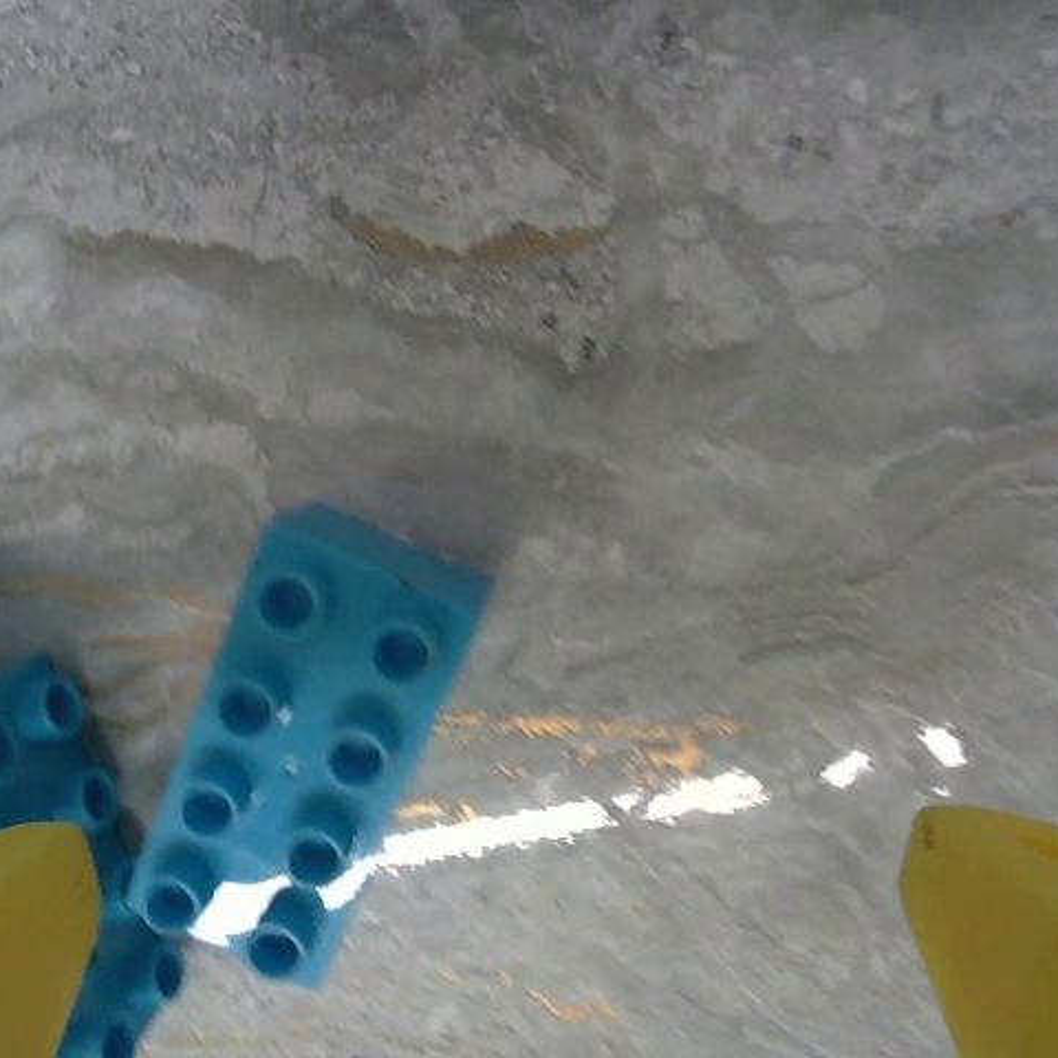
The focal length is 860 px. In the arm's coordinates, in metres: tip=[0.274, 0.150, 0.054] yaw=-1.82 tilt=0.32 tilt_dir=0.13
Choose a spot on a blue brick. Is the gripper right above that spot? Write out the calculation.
Blue brick: pixel (311, 739)
Going straight down, the gripper lands at: (530, 717)
Offset right in the image ≈ -0.029 m
Offset up in the image ≈ 0.004 m
Image right, in the arm's axes = (cos(yaw), sin(yaw)) = (cos(-1.82), sin(-1.82)) = (-0.247, -0.969)
Image up, in the arm's axes = (-sin(yaw), cos(yaw)) = (0.969, -0.247)
Move = offset right × image right + offset up × image up = -0.029 × (-0.247, -0.969) + 0.004 × (0.969, -0.247) = (0.011, 0.027) m
Goal = tip + move = (0.274, 0.150) + (0.011, 0.027) = (0.285, 0.177) m
Distance to move = √(0.011² + 0.027²) = 0.029 m
Lined up (within 0.02 m)? 0.029 ≥ 0.02, so no
